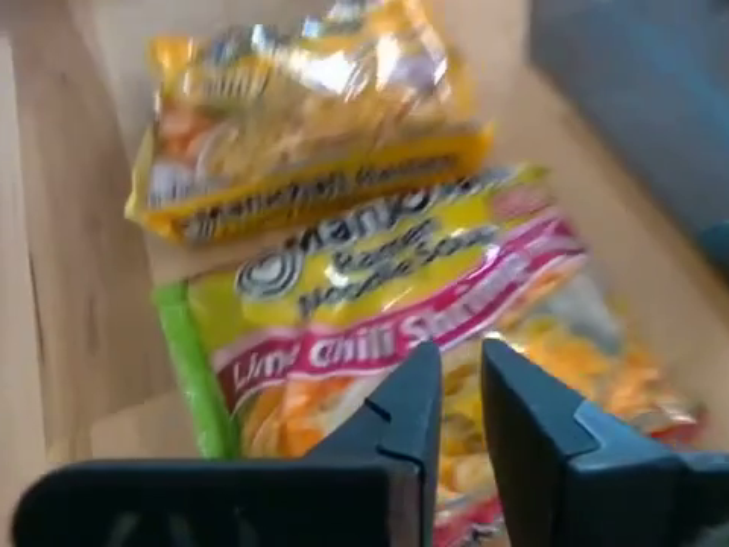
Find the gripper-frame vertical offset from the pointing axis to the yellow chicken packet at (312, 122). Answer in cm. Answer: up 4.6 centimeters
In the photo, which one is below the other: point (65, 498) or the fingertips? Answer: point (65, 498)
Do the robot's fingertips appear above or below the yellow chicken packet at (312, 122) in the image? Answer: below
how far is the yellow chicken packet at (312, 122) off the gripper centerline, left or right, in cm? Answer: left 4.7 centimeters
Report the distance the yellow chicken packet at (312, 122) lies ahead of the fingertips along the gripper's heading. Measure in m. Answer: approximately 0.083 meters
